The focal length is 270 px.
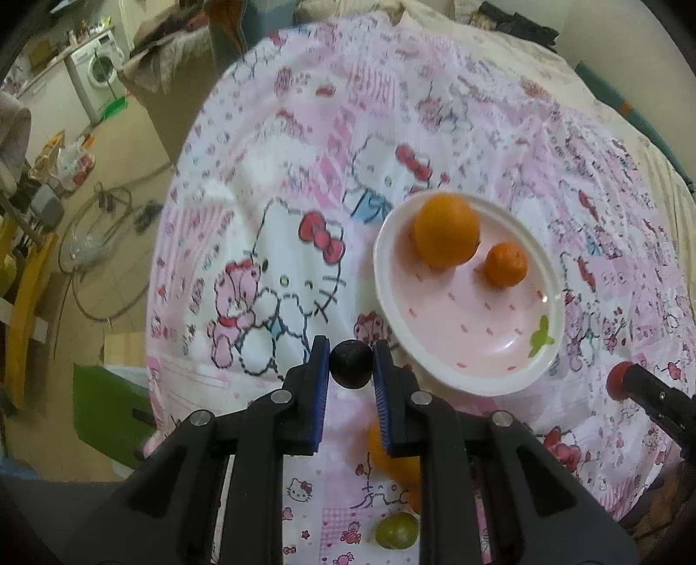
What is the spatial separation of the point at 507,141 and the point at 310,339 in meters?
0.42

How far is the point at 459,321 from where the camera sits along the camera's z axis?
0.698ft

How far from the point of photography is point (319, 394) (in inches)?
3.24

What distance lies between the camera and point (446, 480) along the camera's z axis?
0.05 metres

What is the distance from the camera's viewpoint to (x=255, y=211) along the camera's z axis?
0.21 m

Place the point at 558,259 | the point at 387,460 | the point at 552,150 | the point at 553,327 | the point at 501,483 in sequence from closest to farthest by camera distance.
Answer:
the point at 501,483 → the point at 387,460 → the point at 553,327 → the point at 558,259 → the point at 552,150

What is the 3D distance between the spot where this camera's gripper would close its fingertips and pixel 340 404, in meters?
0.07

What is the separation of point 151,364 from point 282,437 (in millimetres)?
228

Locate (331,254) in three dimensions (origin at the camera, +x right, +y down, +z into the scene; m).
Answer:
(-0.014, -0.018, 0.204)

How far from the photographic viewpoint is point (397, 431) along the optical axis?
0.221 feet

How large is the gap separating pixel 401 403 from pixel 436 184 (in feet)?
0.81

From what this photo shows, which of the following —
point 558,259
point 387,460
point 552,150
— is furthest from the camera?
point 552,150

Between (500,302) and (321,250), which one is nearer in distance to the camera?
(321,250)

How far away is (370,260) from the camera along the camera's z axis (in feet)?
0.71

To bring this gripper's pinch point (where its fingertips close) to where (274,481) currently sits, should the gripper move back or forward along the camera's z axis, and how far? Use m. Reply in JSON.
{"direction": "back", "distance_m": 0.083}

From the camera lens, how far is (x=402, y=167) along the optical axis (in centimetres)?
27.3

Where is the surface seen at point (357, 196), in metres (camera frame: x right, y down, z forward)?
(0.007, -0.079, 0.249)

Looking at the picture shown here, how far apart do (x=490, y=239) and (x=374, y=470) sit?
9.45 inches

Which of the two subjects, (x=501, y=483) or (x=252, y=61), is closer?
(x=501, y=483)

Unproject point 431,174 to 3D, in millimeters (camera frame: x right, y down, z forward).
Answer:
(91, -117, 274)

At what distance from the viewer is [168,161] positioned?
0.89 metres

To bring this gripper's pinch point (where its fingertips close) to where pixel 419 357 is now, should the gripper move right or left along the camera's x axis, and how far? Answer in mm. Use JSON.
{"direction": "right", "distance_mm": 47}

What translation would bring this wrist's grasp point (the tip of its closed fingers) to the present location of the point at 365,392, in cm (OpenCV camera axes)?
(1.1, 4.6, 4.8)

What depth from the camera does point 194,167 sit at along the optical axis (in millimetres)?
241

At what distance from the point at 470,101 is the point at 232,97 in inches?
15.23

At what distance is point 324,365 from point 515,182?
333 mm

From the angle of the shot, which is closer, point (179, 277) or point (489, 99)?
point (179, 277)
